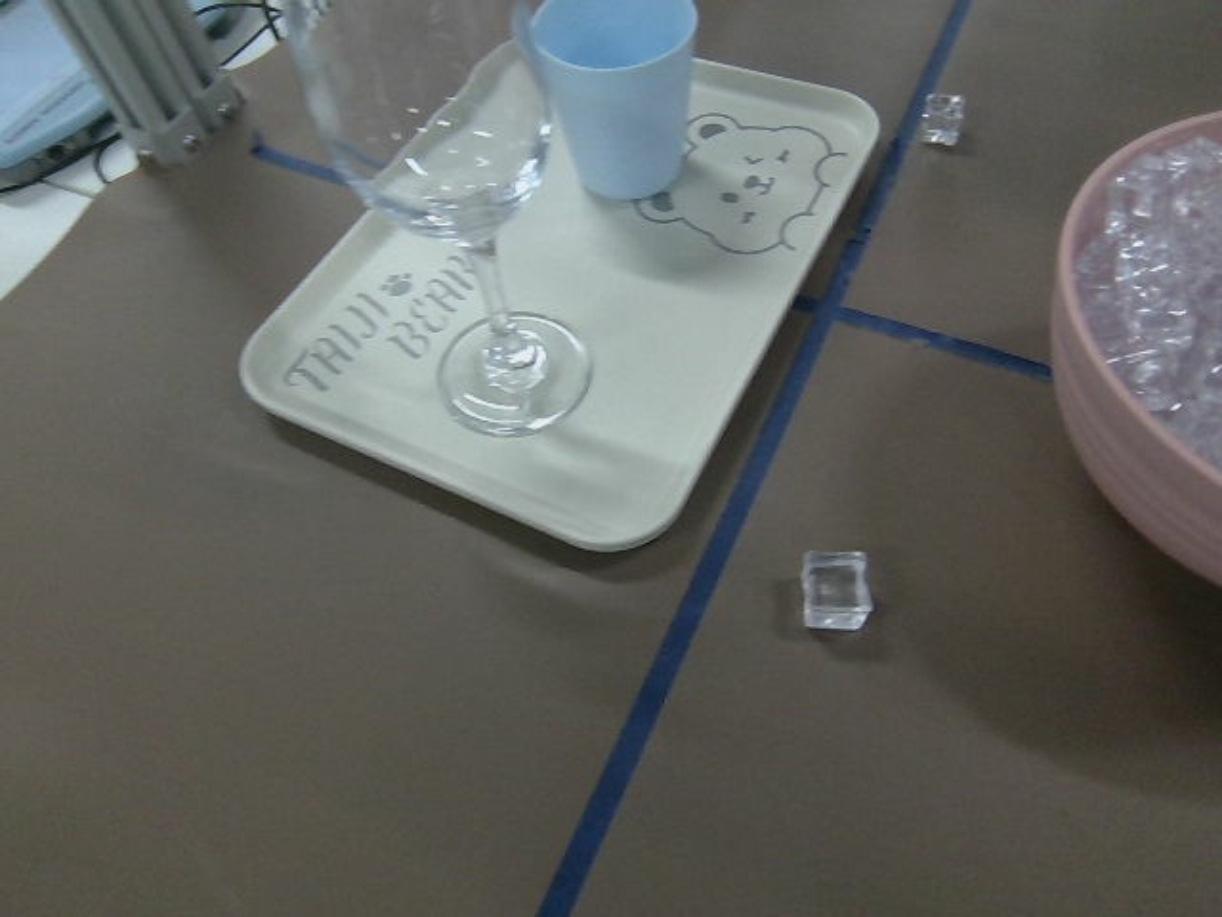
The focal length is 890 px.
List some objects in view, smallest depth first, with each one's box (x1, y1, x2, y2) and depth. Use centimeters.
pink bowl: [1052, 113, 1222, 585], 29.1 cm
clear plastic cube: [802, 550, 873, 630], 35.5 cm
light blue cup: [531, 0, 697, 199], 42.9 cm
white tray: [241, 61, 878, 550], 45.1 cm
clear plastic cube: [920, 94, 966, 147], 50.3 cm

